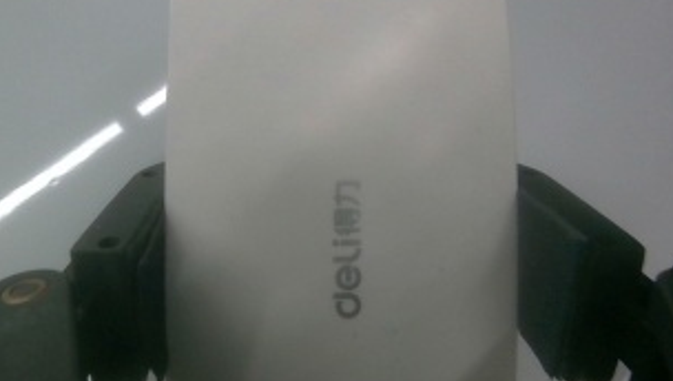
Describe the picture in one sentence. A plain white rectangular object sits between two dark gripper fingers, in front of a pale grey, shiny surface.
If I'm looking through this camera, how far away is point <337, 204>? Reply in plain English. The camera sees point <337, 204> at a depth of 82 mm.
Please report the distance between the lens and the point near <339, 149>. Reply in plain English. Measured from the camera, the point near <339, 149> is 82 mm away.
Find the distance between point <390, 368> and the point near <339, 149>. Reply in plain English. Between point <390, 368> and the point near <339, 149>, the distance is 38 mm.
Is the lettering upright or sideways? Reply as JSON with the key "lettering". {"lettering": "sideways"}
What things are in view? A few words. White rectangular object, dark gripper fingers, pale grey surface
